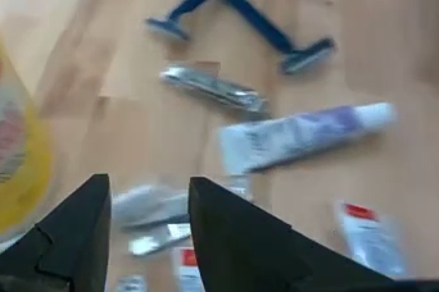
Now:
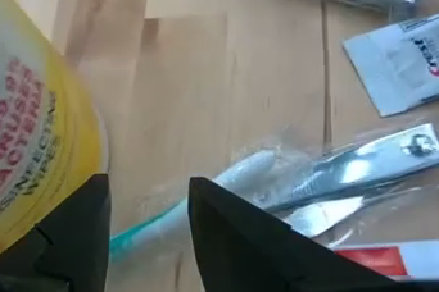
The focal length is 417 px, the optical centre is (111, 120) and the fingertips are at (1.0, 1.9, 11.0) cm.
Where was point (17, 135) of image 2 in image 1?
[4, 143]
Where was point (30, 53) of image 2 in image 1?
[19, 100]
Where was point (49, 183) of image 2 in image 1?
[16, 179]
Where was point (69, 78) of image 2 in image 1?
[40, 122]
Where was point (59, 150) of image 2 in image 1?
[26, 160]
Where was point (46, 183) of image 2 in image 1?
[15, 179]
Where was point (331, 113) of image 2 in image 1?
[200, 169]
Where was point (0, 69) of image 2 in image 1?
[3, 104]
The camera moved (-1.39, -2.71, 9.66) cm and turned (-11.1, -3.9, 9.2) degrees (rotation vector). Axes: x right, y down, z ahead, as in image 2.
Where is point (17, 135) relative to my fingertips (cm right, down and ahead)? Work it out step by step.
Match in image 1: (4, 143)
Lens distortion: small
Corrected for the turn = (4, 143) rotated by (11.1, 3.9, -9.2) degrees = (32, 77)
Parallax in y = 77 − 135 = -58 px
Pixels from centre = 77 − 120 = -43 px
Depth = (focal length × move down − pixels from centre × move ahead) / parallax = (417 × (-2.71) − (-43) × 9.66) / (-58) = (-1130.07 − (-415.38)) / (-58) = -714.69 / (-58) = 12.3 cm
Right of the camera = (x − centre x) × depth / focal length = (17 − 111) × 12.3 / 417 = -2.8 cm
Down from the camera = (y − centre y) × depth / focal length = (135 − 120) × 12.3 / 417 = 0.4 cm
From the fingertips = (right, down, depth) − fingertips = (-2.8, 0.4, 12.3) − (1.0, 1.9, 11.0) = (-3.8, -1.5, 1.3) cm
Between the fingers? no
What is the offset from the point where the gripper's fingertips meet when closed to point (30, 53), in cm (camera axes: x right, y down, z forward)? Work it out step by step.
Match in image 1: (19, 100)
Lens distortion: small
Corrected for the turn = (19, 100) rotated by (11.1, 3.9, -9.2) degrees = (38, 31)
Parallax in y = 31 − 53 = -22 px
Pixels from centre = 31 − 120 = -89 px
Depth = (focal length × move down − pixels from centre × move ahead) / parallax = (417 × (-2.71) − (-89) × 9.66) / (-22) = (-1130.07 − (-859.74)) / (-22) = -270.33 / (-22) = 12.3 cm
Right of the camera = (x − centre x) × depth / focal length = (30 − 111) × 12.3 / 417 = -2.4 cm
Down from the camera = (y − centre y) × depth / focal length = (53 − 120) × 12.3 / 417 = -2.0 cm
From the fingertips = (right, down, depth) − fingertips = (-2.4, -2.0, 12.3) − (1.0, 1.9, 11.0) = (-3.4, -3.9, 1.3) cm
Between the fingers? no
